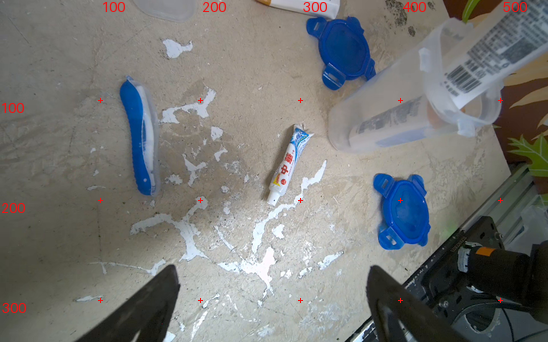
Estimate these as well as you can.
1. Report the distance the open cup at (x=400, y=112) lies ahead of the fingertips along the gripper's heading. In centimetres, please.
10.5 cm
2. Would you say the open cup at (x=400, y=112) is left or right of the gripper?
right
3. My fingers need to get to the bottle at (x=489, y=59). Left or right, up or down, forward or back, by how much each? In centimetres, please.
13.8 cm to the right, 9.1 cm up, 7.6 cm forward
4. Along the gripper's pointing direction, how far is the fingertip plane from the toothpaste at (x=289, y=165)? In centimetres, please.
13.6 cm
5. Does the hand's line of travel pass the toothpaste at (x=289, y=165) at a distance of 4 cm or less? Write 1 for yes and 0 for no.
1
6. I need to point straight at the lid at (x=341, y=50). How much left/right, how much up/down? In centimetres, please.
10.2 cm to the right, 10.6 cm up
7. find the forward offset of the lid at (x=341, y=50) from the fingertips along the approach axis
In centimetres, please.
26.4 cm
